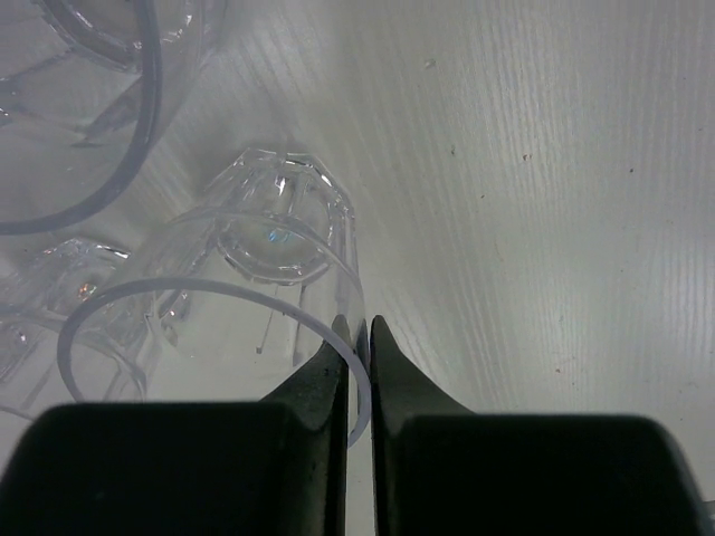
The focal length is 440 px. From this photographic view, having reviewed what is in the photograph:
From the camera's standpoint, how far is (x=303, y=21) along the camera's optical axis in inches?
5.65

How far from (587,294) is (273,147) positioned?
0.163 meters

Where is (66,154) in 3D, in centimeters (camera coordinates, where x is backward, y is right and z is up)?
(-17.1, -11.7, 4.5)

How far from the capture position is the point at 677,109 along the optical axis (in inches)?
6.29

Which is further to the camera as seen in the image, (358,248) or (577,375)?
(577,375)

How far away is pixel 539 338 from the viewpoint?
0.765 ft

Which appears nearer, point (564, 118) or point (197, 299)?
point (564, 118)

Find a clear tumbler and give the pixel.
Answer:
[279,223]

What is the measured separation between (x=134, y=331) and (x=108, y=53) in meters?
0.132

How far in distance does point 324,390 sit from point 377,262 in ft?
0.398

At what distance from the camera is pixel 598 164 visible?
17.3 cm

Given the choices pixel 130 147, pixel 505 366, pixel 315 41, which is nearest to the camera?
pixel 315 41

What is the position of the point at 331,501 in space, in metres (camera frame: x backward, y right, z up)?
(-0.066, -0.005, -0.035)

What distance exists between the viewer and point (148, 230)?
0.193 meters

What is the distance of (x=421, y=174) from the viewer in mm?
176

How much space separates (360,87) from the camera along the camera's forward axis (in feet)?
0.512

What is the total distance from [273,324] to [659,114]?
0.189 m

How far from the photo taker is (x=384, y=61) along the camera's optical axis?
15.1 centimetres
